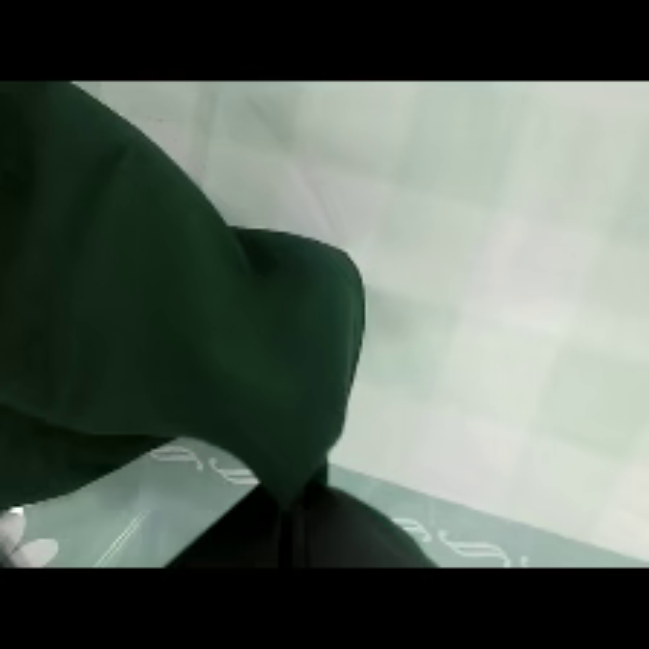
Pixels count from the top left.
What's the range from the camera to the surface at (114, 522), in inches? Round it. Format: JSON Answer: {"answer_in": 13}
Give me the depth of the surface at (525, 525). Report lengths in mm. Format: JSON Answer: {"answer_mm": 278}
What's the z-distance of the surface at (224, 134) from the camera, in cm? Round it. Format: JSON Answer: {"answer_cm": 25}
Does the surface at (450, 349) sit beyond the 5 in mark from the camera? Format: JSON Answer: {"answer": true}
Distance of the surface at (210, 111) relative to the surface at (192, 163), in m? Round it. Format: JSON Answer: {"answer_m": 0.02}
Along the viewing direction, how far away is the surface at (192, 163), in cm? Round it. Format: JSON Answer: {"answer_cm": 26}
